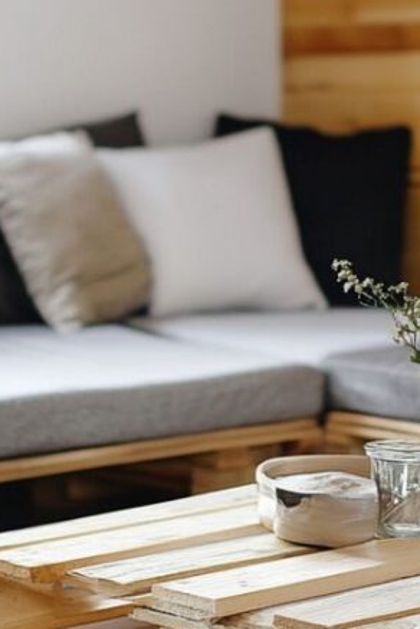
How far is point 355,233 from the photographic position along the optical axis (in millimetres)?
4861

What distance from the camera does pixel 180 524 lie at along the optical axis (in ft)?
10.3

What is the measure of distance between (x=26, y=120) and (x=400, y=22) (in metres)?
0.94

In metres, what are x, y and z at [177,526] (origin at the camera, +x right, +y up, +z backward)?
(-0.05, -0.31, -3.13)

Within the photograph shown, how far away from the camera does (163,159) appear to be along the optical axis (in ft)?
15.6

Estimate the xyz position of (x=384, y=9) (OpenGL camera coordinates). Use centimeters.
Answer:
(43, 74, -508)

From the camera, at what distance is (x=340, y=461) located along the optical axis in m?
3.22

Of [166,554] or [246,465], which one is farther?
[246,465]

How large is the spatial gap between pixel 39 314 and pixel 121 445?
77 centimetres

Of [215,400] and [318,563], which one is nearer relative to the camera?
[318,563]

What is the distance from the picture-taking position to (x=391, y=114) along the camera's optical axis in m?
5.09

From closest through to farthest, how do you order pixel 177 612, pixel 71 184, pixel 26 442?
1. pixel 177 612
2. pixel 26 442
3. pixel 71 184

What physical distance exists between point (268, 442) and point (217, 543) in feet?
3.59

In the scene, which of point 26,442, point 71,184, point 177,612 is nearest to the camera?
point 177,612

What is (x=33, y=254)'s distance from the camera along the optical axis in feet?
14.8

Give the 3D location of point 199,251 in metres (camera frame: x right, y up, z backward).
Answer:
(-0.02, 0.14, -4.66)

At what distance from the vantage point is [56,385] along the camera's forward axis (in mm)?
3869

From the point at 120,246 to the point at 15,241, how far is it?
228 mm

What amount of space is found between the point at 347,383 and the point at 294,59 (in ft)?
4.80

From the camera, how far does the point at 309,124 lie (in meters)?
5.33

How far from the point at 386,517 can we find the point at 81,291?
1.63 m

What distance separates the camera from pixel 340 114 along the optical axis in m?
5.25

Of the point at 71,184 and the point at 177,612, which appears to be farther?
the point at 71,184
